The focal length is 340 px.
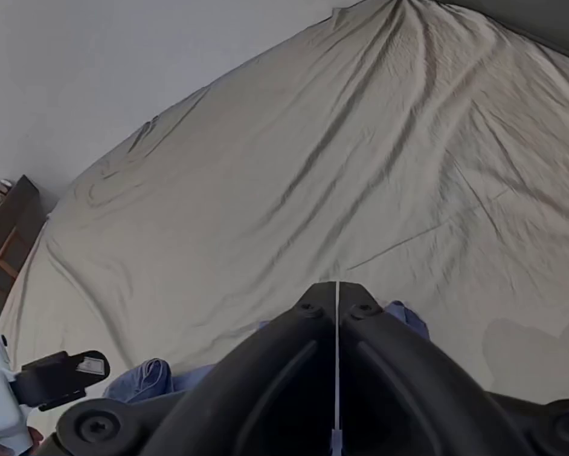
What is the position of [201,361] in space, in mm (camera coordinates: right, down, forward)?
(-117, 187, 458)

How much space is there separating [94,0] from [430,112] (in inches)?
58.20

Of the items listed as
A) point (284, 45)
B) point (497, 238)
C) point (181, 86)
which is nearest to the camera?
point (497, 238)

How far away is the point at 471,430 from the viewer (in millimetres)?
49

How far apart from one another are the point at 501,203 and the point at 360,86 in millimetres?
455

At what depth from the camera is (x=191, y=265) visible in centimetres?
61.3

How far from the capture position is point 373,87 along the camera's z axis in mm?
659

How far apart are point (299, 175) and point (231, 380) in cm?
54.8

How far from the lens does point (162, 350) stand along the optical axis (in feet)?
1.69

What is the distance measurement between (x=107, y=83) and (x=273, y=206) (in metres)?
1.33

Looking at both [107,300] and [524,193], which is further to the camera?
[107,300]

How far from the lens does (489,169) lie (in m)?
0.38

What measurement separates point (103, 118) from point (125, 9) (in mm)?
563

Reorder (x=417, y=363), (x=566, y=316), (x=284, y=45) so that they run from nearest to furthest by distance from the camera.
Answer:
1. (x=417, y=363)
2. (x=566, y=316)
3. (x=284, y=45)

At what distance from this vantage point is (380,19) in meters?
0.90

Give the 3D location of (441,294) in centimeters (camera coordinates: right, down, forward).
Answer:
(15.8, 7.5, 33.1)

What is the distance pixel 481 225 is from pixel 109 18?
1591mm

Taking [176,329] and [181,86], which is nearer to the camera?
[176,329]

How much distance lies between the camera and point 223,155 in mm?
843

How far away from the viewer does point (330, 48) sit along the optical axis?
941 mm

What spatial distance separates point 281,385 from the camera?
0.238 feet

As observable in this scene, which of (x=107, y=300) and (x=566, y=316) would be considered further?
(x=107, y=300)

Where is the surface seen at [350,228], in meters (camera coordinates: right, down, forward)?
(0.088, 0.002, 0.458)
